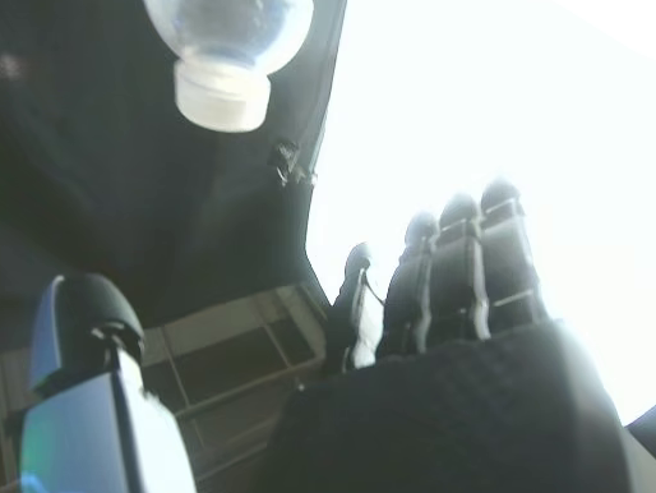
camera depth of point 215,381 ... 226 centimeters
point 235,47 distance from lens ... 14 centimeters
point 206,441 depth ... 207 centimeters
